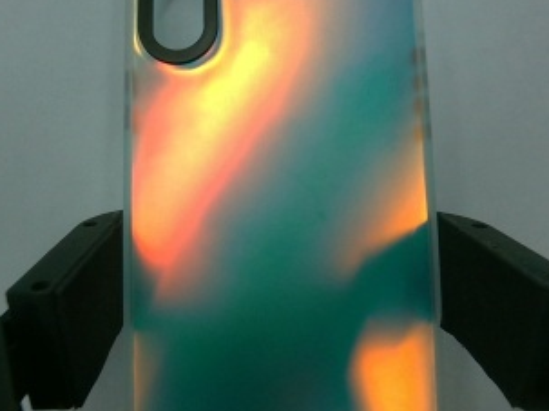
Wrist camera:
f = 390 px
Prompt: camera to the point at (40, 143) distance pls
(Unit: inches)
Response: approx. 4.0in

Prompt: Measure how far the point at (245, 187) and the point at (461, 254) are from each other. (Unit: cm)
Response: approx. 4.5cm

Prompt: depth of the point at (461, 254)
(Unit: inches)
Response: approx. 3.2in

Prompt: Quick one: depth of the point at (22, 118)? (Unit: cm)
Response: approx. 10.3cm

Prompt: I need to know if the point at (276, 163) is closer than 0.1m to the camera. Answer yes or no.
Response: yes

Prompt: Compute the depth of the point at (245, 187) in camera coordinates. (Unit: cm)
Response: approx. 8.2cm

